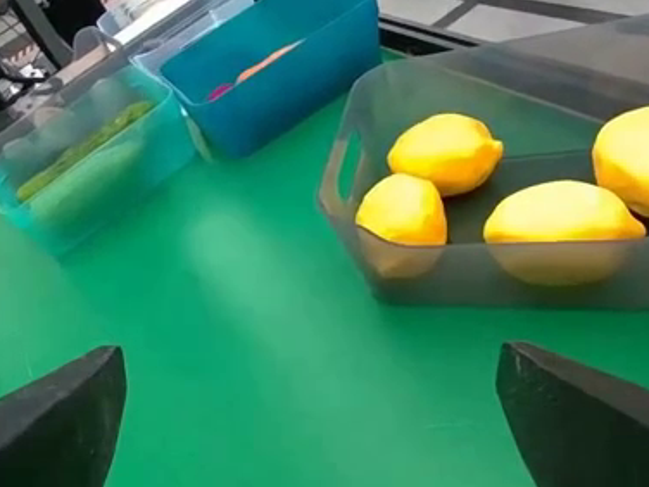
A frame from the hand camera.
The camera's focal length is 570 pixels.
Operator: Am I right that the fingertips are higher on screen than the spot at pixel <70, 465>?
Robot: Yes.
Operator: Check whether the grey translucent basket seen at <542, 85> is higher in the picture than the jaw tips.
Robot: Yes.
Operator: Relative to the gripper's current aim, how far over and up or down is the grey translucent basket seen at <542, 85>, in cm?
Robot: 16.9cm right and 4.7cm up in the tool frame.
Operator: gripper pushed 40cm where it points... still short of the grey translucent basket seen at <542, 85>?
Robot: No.
